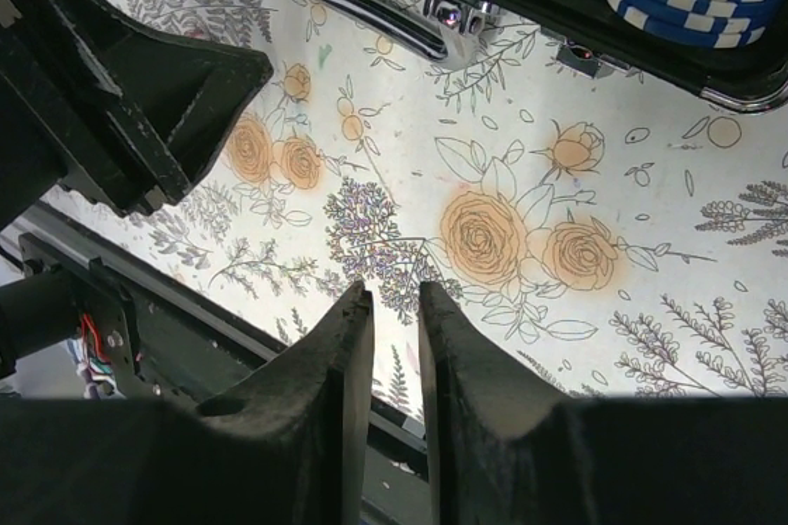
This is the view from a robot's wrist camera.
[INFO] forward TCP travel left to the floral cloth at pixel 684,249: 4 centimeters
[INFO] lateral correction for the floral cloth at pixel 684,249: 9 centimeters to the right
